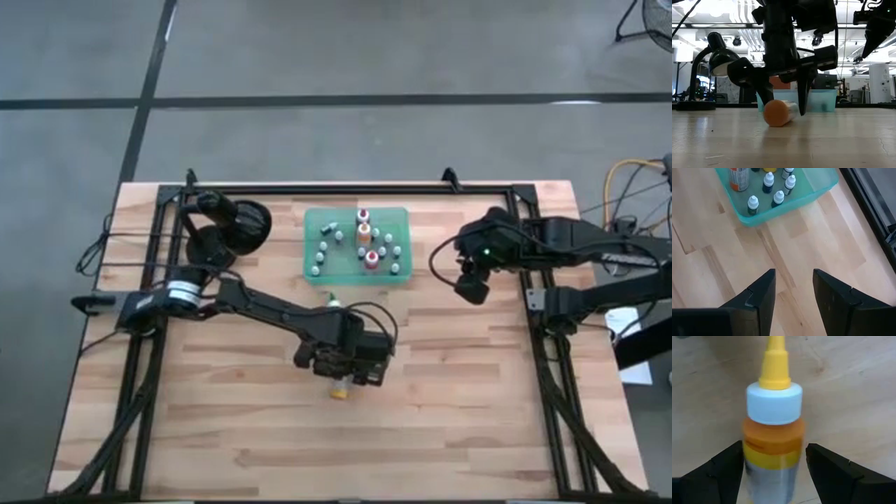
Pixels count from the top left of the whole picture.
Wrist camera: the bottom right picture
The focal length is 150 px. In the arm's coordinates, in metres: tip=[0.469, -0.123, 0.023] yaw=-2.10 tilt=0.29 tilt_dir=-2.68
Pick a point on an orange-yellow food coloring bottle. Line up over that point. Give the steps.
Orange-yellow food coloring bottle: at (772, 433)
Spot straight below the gripper: (776, 447)
Error right in the picture ≈ -0.010 m
Error up in the picture ≈ 0.027 m
Picture right, in the arm's axes = (cos(yaw), sin(yaw)) = (cos(-2.10), sin(-2.10)) = (-0.505, -0.863)
Picture up, in the arm's axes = (-sin(yaw), cos(yaw)) = (0.863, -0.505)
Move = error right × picture right + error up × picture up = -0.010 × (-0.505, -0.863) + 0.027 × (0.863, -0.505) = (0.028, -0.005) m
New position = tip + move = (0.469, -0.123) + (0.028, -0.005) = (0.497, -0.128) m
Length of the move = √(0.028² + (-0.005)²) = 0.028 m
Lined up already (within 0.02 m)? 0.028 ≥ 0.02, so no
